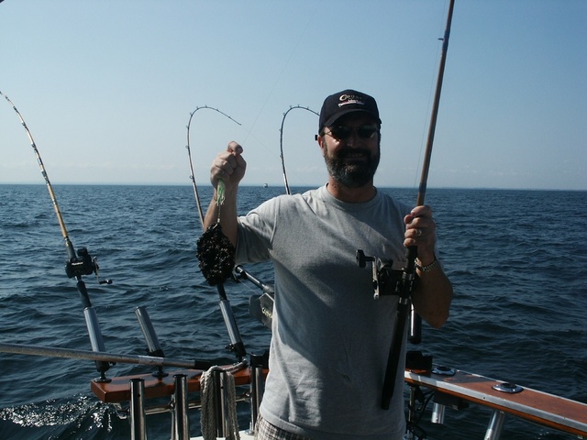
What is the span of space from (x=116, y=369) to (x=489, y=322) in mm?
6213

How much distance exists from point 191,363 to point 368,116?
1.78 meters

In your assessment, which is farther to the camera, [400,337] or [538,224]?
[538,224]

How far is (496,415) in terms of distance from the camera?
3.14 metres

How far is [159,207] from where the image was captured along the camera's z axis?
42969 mm

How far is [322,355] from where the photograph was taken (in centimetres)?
206

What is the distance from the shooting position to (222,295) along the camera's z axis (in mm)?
3875

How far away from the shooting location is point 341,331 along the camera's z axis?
206 cm

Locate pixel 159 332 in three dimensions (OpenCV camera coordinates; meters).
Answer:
(-2.04, 1.71, 8.95)

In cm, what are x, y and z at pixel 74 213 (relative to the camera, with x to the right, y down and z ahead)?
(-1268, -40, 3412)

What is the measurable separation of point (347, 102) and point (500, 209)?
50.7m

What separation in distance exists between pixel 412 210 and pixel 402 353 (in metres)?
0.53

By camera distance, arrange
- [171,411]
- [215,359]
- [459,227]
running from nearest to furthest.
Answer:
[171,411] < [215,359] < [459,227]

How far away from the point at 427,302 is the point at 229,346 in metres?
1.96

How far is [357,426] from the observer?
2.04 metres

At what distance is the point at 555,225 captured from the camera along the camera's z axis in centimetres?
3177

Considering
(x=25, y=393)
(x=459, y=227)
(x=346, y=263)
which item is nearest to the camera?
(x=346, y=263)

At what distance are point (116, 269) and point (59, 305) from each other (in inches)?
148

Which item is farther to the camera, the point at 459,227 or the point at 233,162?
the point at 459,227

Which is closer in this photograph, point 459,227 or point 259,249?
point 259,249

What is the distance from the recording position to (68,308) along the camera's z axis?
10.4 meters

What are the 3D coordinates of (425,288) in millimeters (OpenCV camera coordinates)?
(491, 255, 2199)

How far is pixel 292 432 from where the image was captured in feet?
6.74
